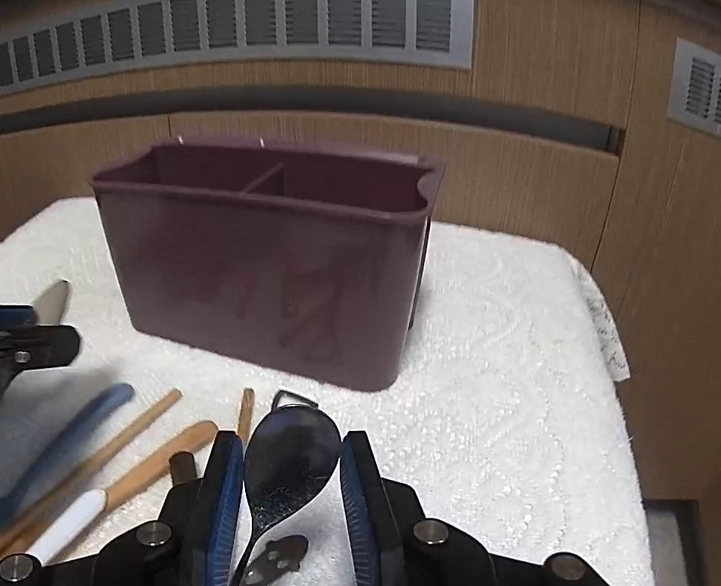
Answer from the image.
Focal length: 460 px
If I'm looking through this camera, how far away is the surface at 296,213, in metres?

0.199 metres

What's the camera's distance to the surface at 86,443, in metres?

0.199 metres

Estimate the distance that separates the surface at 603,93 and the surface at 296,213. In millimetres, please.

322 millimetres

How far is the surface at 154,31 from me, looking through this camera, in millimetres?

366 millimetres

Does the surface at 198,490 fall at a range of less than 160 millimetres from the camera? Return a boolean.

true

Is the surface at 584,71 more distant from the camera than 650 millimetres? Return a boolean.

false

